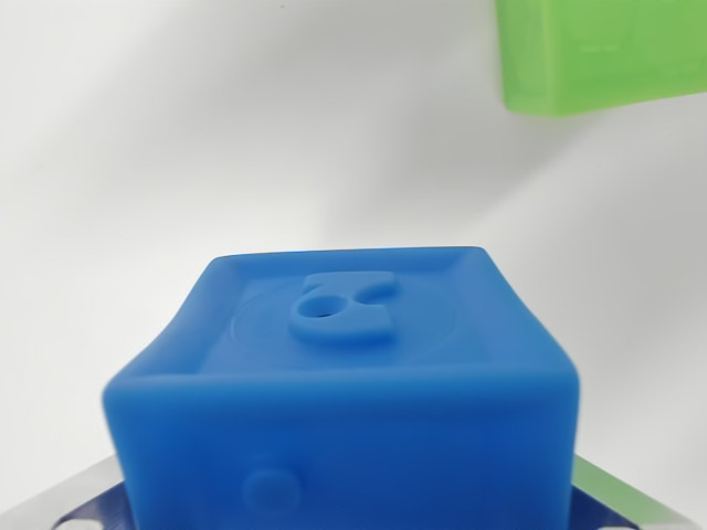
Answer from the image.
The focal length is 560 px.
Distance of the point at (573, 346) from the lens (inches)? Its depth is about 9.5 in.
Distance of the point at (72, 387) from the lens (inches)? Its depth is about 9.9 in.
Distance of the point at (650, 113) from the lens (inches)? Its depth is about 8.4 in.
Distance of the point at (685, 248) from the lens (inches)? Its depth is about 9.0 in.
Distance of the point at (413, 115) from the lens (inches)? Its depth is about 8.4 in.
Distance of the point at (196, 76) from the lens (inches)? Its depth is about 8.3 in.
